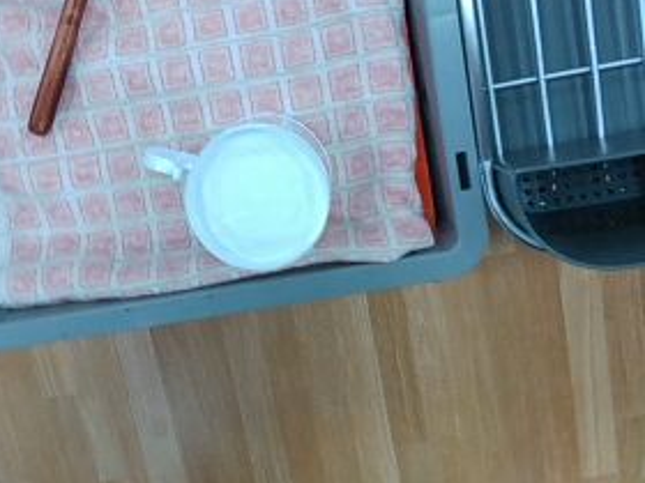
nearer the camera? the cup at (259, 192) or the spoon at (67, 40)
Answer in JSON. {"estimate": "cup"}
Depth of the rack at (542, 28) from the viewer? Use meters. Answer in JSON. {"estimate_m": 0.43}
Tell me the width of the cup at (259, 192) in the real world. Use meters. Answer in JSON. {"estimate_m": 0.07}
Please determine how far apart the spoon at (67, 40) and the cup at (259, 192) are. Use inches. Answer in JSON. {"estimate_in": 6}
